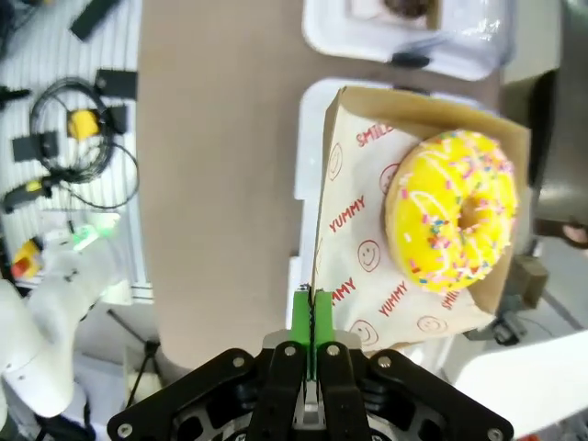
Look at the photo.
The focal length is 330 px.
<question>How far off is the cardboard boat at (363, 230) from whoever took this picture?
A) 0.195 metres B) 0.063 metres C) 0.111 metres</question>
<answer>A</answer>
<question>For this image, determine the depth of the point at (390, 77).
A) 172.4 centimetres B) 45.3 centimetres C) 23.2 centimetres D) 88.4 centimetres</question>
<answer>B</answer>
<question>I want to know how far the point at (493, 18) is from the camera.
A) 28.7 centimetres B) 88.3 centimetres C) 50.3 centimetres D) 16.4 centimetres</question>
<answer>A</answer>
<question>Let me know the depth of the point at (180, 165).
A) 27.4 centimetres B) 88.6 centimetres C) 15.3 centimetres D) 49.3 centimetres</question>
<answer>D</answer>
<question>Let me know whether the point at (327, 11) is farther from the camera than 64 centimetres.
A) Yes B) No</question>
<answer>B</answer>
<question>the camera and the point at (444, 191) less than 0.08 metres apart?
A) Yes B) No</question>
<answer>B</answer>
